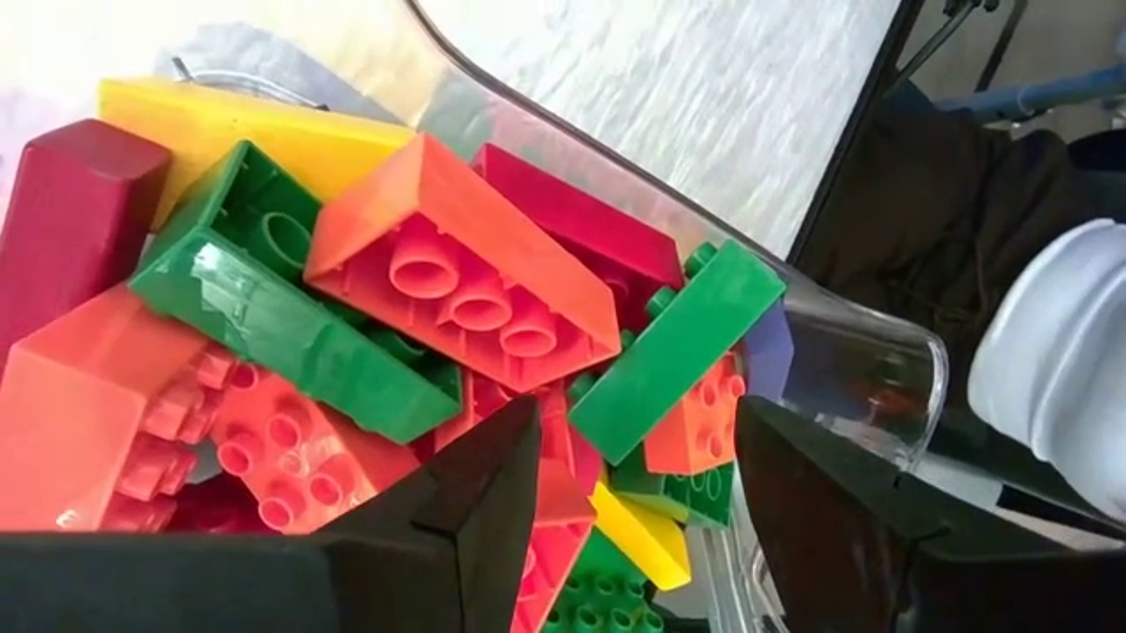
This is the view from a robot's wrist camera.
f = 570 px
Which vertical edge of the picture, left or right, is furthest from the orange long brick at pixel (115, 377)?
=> right
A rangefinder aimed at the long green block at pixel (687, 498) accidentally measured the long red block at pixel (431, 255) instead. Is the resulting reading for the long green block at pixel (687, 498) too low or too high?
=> too low
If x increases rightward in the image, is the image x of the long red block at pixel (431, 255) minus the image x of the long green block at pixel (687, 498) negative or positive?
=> negative
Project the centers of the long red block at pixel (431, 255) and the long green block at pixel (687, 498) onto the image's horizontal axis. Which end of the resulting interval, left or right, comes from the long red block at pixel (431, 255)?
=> left
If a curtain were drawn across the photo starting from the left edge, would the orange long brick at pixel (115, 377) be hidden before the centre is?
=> yes
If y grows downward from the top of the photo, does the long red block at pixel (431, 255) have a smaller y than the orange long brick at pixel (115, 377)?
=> yes
